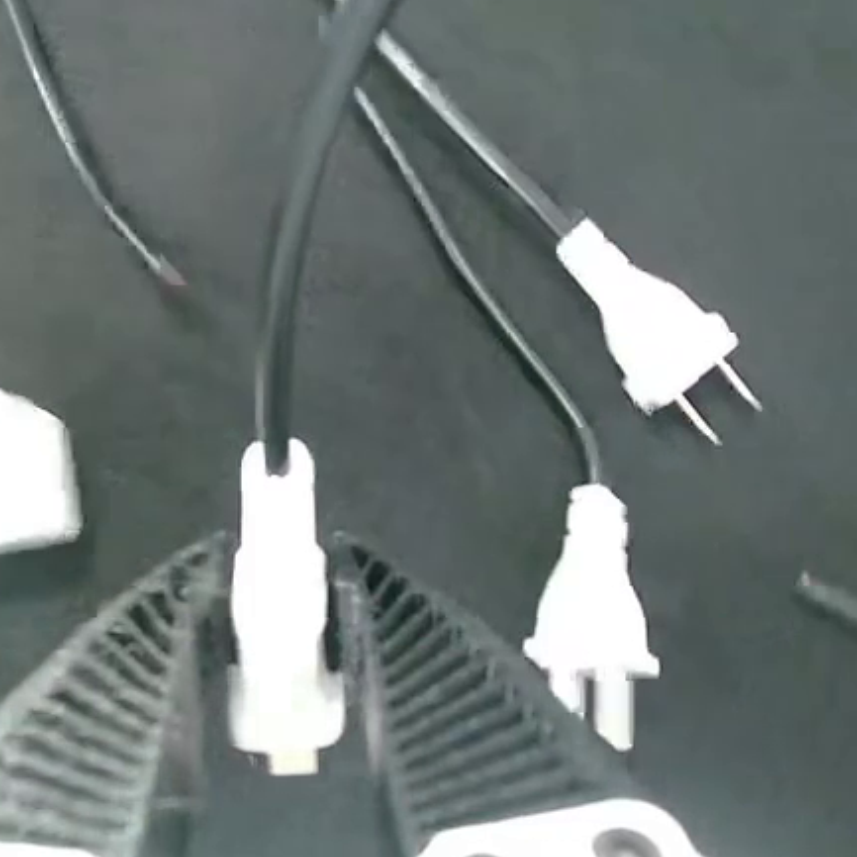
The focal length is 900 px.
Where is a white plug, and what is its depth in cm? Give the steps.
Location: (590, 622)
Edges: (541, 595), (647, 628)
Size in the image = √((647 − 541)² + (628 − 595)²) = 111 px
Actual size ≈ 2.2 cm
Distance = focal length × actual size / size in the image = 900 × 2.2 / 111 = 17.8 cm
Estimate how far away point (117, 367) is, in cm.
21.2
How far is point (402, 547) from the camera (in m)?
0.203
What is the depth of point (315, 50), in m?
0.224
